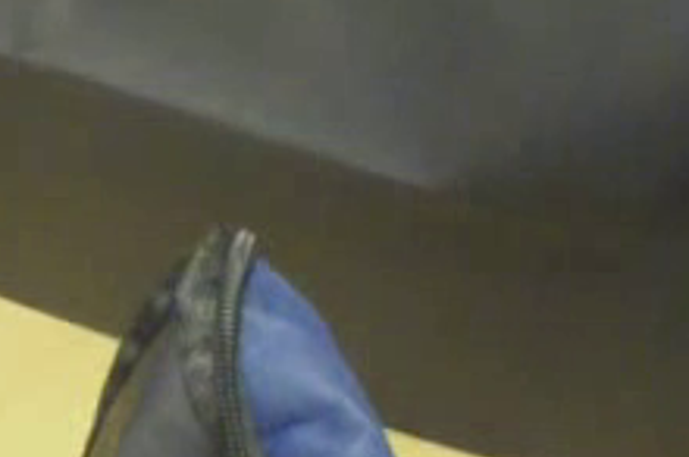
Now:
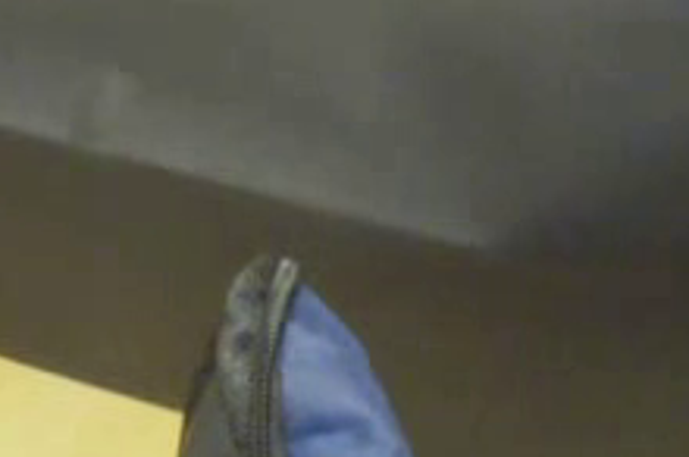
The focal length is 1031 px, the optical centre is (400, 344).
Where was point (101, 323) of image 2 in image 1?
[30, 238]
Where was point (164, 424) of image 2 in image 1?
[90, 355]
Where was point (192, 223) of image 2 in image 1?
[130, 142]
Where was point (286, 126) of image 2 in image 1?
[233, 51]
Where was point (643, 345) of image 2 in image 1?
[590, 301]
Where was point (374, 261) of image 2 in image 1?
[315, 194]
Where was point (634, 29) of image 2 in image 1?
out of view
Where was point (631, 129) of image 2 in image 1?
[595, 76]
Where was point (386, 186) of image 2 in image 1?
[333, 119]
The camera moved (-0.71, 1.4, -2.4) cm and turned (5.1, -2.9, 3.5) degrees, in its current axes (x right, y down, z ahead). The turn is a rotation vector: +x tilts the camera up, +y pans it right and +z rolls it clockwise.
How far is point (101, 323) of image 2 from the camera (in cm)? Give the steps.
Match in image 1: (30, 238)
Lens distortion: too large to triangulate
Depth by eye: about 65.5 cm
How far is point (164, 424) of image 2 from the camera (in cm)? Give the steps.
Match in image 1: (90, 355)
Lens distortion: too large to triangulate
Depth by eye: about 65.2 cm
